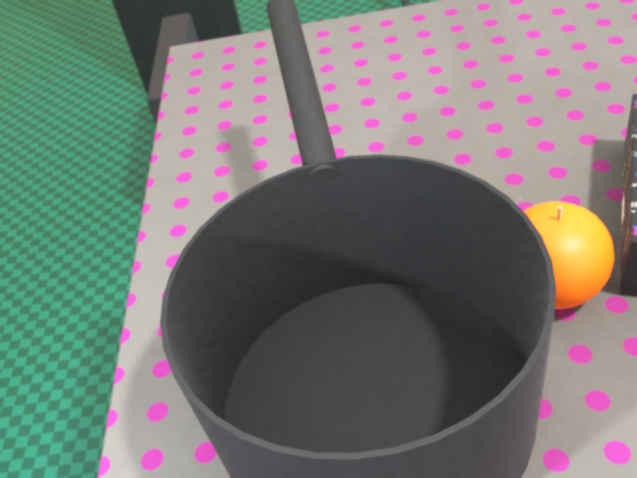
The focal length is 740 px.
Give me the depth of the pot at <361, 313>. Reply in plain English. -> It's 50.6 cm away.
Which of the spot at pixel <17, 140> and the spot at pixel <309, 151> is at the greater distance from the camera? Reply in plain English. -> The spot at pixel <17, 140> is the more distant one.
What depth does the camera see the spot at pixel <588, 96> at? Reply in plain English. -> The spot at pixel <588, 96> sits about 64.0 cm away.
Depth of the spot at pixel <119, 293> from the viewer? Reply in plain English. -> The camera is 169.8 cm from the spot at pixel <119, 293>.
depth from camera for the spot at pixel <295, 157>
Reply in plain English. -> The depth is 64.4 cm.
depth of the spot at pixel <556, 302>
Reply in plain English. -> Maybe 46.1 cm.
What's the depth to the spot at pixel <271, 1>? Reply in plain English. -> The camera is 54.6 cm from the spot at pixel <271, 1>.
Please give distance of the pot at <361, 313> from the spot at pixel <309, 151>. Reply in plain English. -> About 12.0 cm.
